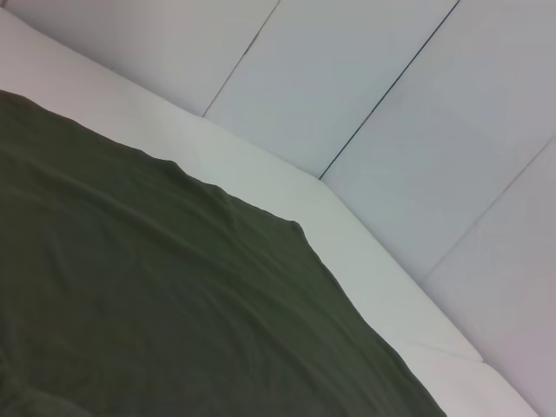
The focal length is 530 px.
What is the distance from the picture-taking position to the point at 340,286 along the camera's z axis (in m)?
0.73

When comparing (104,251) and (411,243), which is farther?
(411,243)

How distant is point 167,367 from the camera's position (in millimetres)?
363

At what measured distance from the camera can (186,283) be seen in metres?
0.47

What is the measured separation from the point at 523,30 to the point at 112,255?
0.93 meters

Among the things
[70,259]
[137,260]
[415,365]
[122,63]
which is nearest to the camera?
[70,259]

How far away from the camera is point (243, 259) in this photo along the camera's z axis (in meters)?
0.60

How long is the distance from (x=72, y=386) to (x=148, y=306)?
0.12m

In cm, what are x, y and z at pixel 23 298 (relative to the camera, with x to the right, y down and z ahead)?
(-15.4, 5.4, 33.1)

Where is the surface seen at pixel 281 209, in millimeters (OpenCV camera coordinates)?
(16, -4, 868)

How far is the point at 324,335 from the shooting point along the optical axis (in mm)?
566

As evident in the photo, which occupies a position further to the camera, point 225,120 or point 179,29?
point 225,120

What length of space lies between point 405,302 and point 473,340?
167mm

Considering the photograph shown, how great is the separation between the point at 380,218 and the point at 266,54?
0.43 m

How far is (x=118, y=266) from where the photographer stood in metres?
0.43

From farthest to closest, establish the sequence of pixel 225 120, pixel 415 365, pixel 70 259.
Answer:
pixel 225 120 → pixel 415 365 → pixel 70 259

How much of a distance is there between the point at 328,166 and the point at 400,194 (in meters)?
0.22

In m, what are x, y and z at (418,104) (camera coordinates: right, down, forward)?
(0.317, -0.233, 1.153)

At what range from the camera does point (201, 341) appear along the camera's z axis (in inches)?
16.27

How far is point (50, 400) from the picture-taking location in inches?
10.54

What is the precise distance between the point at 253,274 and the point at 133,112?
1.167 ft

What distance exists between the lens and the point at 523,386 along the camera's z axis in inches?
33.87
